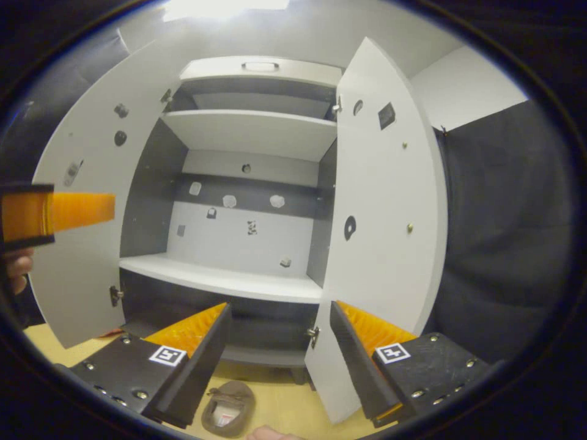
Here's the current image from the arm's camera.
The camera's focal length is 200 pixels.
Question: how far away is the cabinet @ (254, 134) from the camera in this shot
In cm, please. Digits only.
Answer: 51.7

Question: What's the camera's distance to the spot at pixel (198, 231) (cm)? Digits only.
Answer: 61.5

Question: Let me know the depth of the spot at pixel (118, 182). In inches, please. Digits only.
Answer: 11.1

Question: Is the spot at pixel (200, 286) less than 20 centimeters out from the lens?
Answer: No.

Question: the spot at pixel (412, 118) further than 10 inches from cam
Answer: No.

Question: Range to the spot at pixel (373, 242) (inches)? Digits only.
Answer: 8.5

